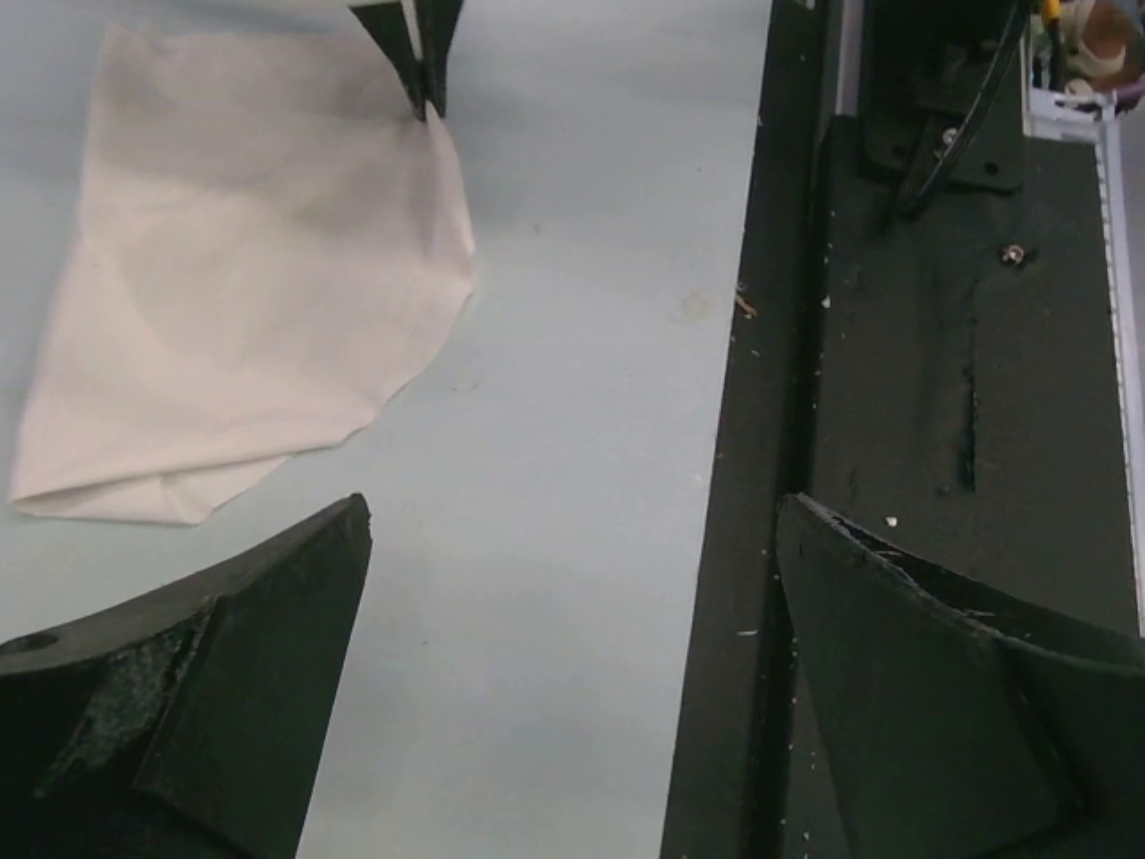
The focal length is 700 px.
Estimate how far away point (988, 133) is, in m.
0.31
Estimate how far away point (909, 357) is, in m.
0.27
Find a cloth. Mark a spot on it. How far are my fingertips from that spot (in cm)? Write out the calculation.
Where the fingertips would meet: pixel (569, 518), depth: about 14.9 cm
Cloth: pixel (269, 272), depth: about 27.5 cm
Forward = object depth - fingertip depth = 27.5 - 14.9 = 12.6 cm
Right of the fingertips: about -12.0 cm
Down from the fingertips: about -8.2 cm
Distance = sqrt(forward^2 + right^2 + down^2) = sqrt(12.6^2 + (-12.0)^2 + (-8.2)^2) = 19.2 cm
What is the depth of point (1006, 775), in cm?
7.1
